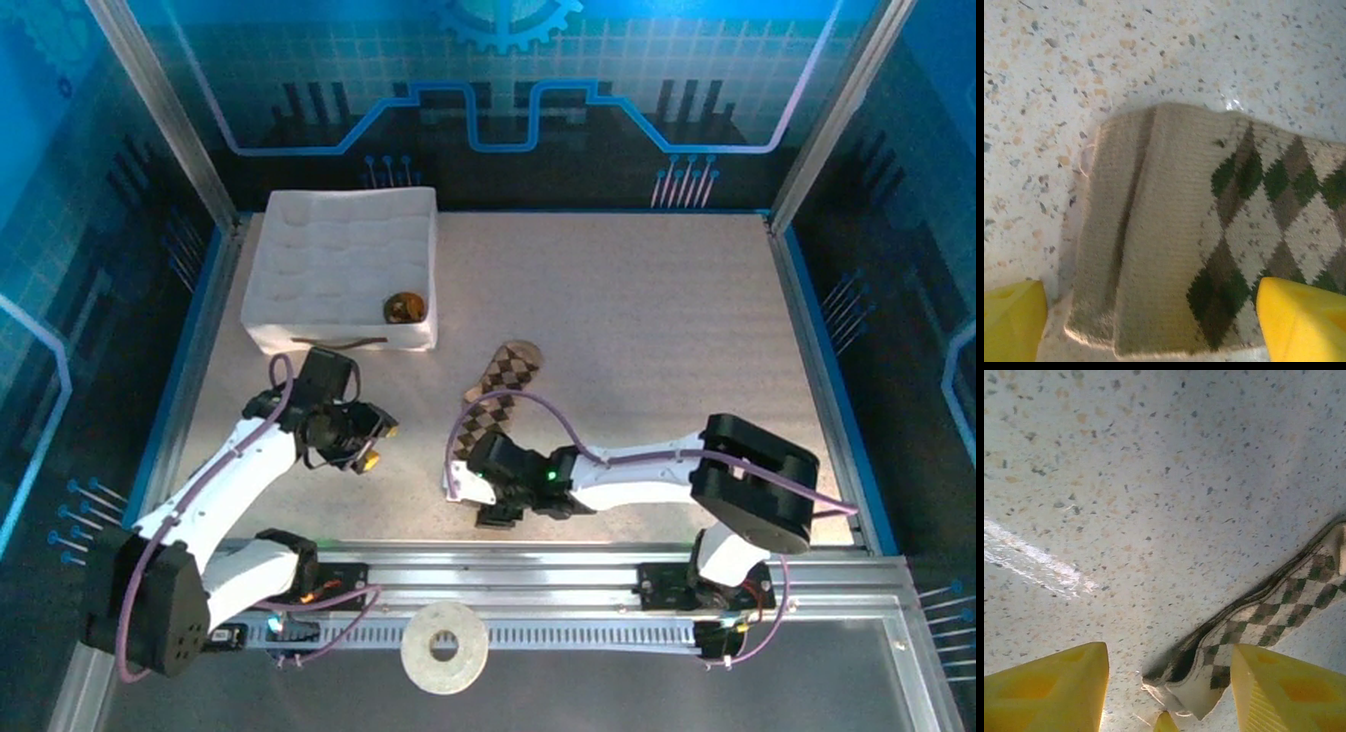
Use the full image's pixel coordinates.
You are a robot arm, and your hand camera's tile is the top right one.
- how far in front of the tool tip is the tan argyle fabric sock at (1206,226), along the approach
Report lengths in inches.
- 0.6in.
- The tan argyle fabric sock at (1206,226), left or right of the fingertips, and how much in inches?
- 0.7in to the right.
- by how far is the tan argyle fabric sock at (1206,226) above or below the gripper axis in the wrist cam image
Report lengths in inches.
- 0.6in up.
